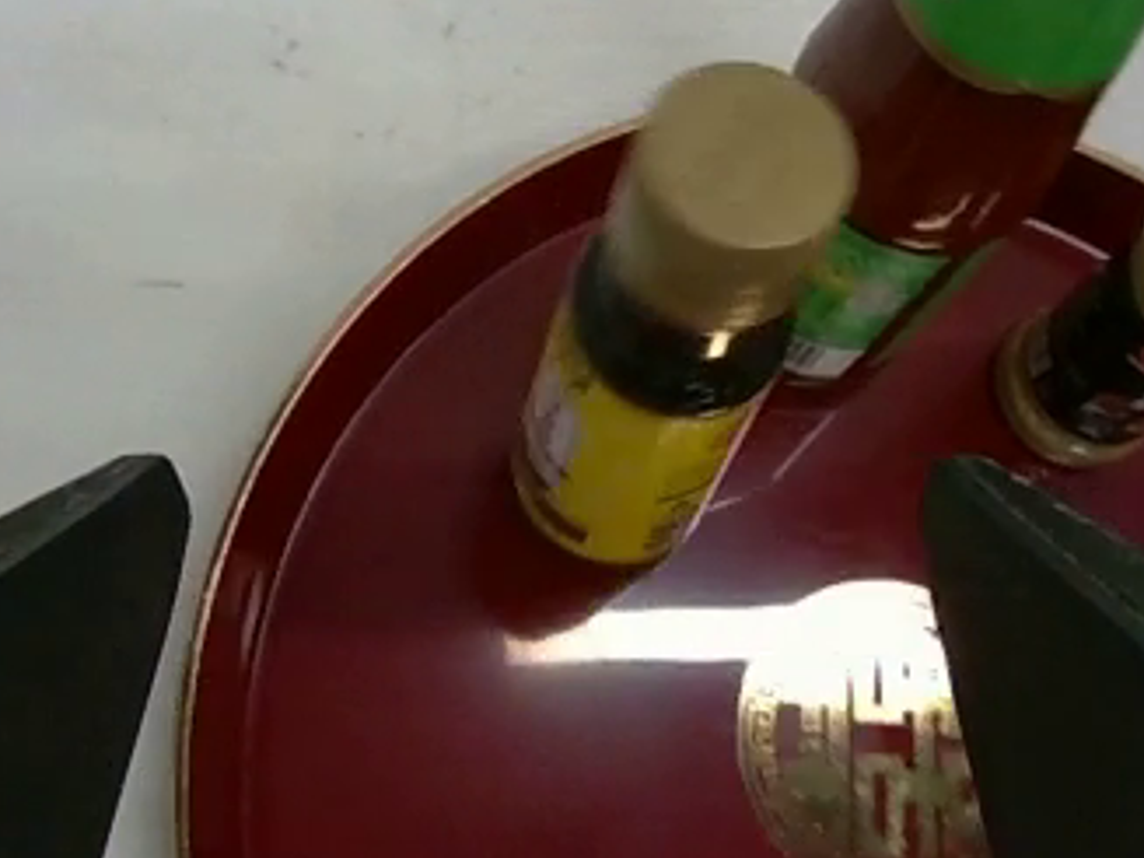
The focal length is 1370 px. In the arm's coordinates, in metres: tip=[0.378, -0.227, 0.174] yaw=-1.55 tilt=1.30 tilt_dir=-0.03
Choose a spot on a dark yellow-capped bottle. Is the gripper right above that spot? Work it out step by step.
Dark yellow-capped bottle: at (673, 320)
Going straight down, the gripper lands at: (439, 709)
Gap right in the picture ≈ 0.021 m
Gap up in the picture ≈ 0.035 m
Picture right, in the arm's axes = (cos(yaw), sin(yaw)) = (cos(-1.55), sin(-1.55)) = (0.021, -1.000)
Picture up, in the arm's axes = (-sin(yaw), cos(yaw)) = (1.000, 0.021)
Move = gap right × picture right + gap up × picture up = 0.021 × (0.021, -1.000) + 0.035 × (1.000, 0.021) = (0.035, -0.020) m
New position = tip + move = (0.378, -0.227) + (0.035, -0.020) = (0.413, -0.247) m
Distance to move = √(0.035² + (-0.020)²) = 0.040 m
Lined up (within 0.02 m)? 0.040 ≥ 0.02, so no
